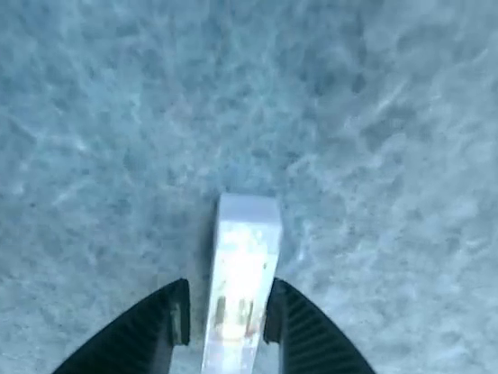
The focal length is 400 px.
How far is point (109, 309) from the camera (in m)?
0.134
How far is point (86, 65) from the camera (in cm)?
9.0
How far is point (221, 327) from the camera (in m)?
0.117
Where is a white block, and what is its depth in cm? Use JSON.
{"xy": [239, 271], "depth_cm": 11.0}
